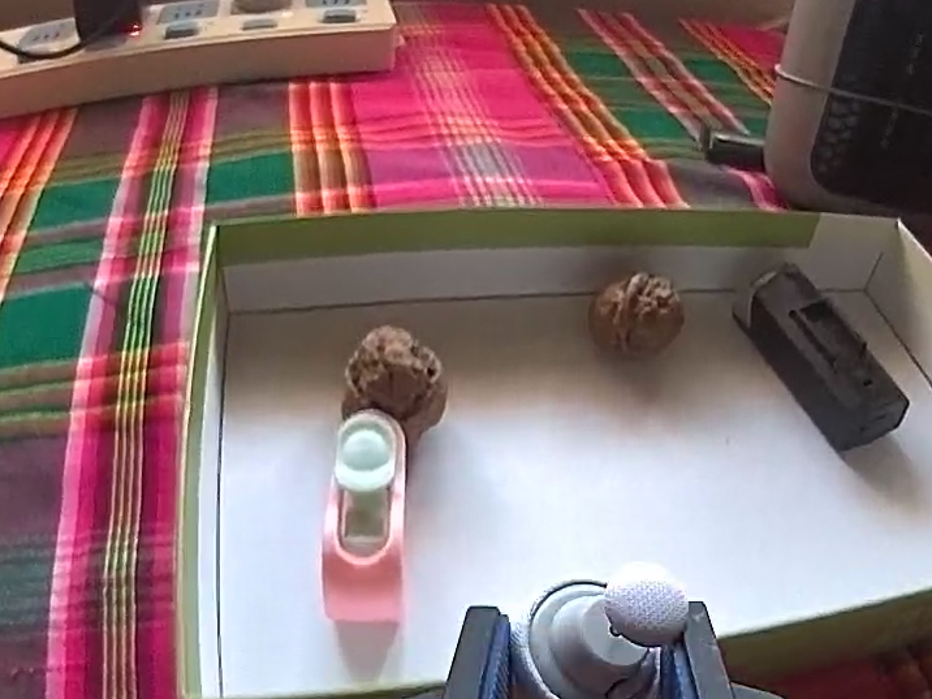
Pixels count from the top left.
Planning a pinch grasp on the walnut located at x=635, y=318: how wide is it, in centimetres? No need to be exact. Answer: The physical width of the walnut located at x=635, y=318 comes out to 3 cm.
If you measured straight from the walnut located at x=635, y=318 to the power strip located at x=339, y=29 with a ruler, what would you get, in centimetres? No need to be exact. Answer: The distance separating the walnut located at x=635, y=318 and the power strip located at x=339, y=29 is roughly 24 cm.
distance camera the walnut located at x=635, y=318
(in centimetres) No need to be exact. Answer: The walnut located at x=635, y=318 appears at a camera distance of 23 cm.
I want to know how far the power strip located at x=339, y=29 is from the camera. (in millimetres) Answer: The power strip located at x=339, y=29 appears at a camera distance of 350 mm.
